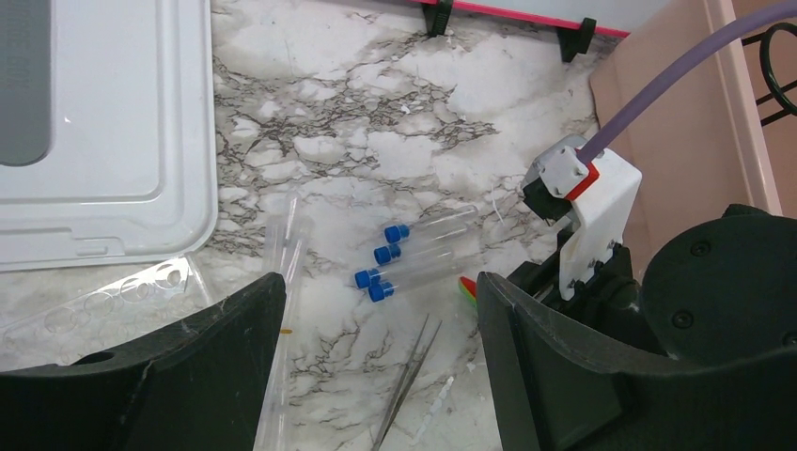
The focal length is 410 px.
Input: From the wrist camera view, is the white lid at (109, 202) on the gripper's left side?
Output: yes
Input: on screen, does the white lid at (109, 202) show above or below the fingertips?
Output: above
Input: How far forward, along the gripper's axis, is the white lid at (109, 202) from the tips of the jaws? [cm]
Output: approximately 9.8 centimeters
